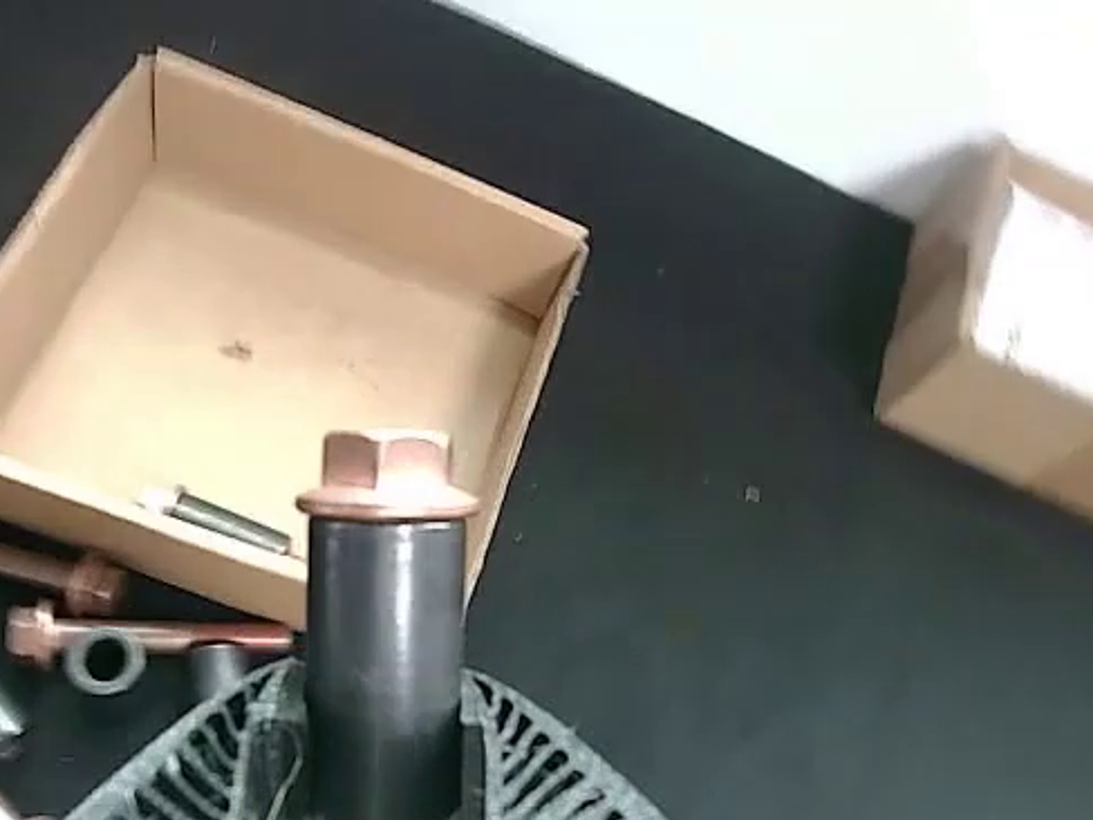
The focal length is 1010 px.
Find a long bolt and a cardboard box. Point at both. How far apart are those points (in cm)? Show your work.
Long bolt: pixel (39, 632), depth: about 27.2 cm
Cardboard box: pixel (238, 278), depth: about 35.0 cm
Offset in the image plane: about 12.1 cm
Depth offset = 35.0 - 27.2 = 7.8 cm
Straight-line distance = sqrt(offset in the image plane^2 + depth offset^2) = sqrt(12.1^2 + 7.8^2) = 14.4 cm
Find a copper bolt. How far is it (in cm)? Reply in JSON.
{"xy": [88, 583], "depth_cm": 28.2}
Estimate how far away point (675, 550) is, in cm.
33.9
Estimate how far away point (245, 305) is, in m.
0.346
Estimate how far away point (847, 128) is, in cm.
41.8
